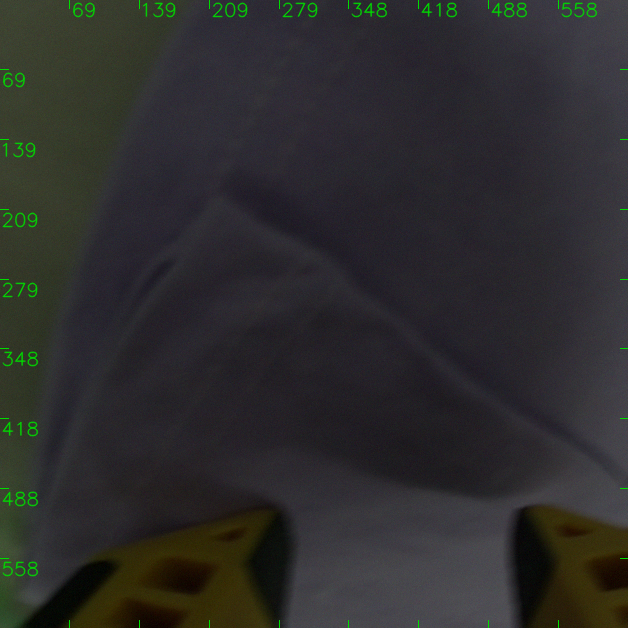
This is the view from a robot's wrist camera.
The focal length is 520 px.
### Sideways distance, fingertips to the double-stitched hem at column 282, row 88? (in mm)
Left 15 millimetres.

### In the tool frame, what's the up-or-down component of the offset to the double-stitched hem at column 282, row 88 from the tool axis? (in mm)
Up 79 millimetres.

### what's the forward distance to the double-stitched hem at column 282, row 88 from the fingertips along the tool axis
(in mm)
10 millimetres.

